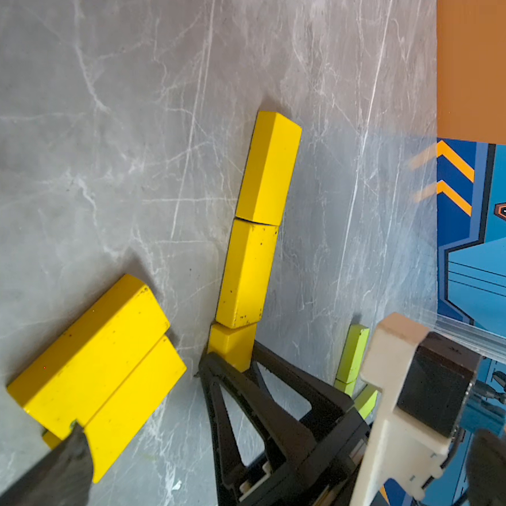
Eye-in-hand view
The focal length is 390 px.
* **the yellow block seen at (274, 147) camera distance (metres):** 0.223
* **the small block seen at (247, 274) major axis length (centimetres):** 5.9
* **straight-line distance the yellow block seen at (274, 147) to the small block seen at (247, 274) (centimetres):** 7.1
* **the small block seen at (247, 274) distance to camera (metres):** 0.230
